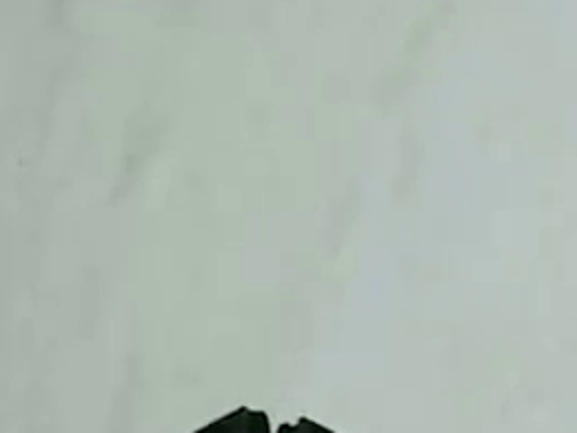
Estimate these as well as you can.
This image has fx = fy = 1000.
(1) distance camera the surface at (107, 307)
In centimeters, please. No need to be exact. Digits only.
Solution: 26
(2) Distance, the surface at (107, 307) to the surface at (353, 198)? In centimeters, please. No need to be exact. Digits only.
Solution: 7
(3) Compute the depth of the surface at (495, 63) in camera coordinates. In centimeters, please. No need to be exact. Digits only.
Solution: 29
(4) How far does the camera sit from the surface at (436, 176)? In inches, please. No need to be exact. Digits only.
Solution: 11
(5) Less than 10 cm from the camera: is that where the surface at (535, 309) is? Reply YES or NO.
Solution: NO
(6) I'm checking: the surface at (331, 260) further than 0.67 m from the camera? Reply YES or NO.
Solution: NO
